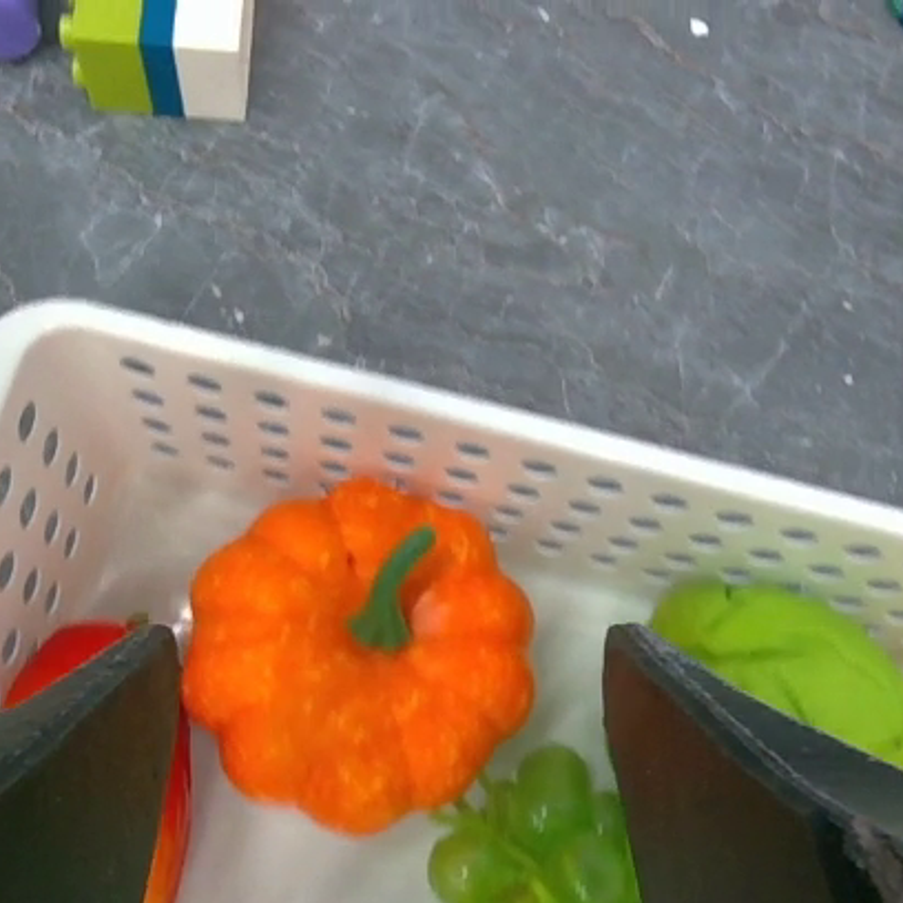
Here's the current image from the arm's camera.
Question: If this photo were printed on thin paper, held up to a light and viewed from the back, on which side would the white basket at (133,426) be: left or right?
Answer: right

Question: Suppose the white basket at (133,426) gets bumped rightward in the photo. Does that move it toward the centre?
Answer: yes

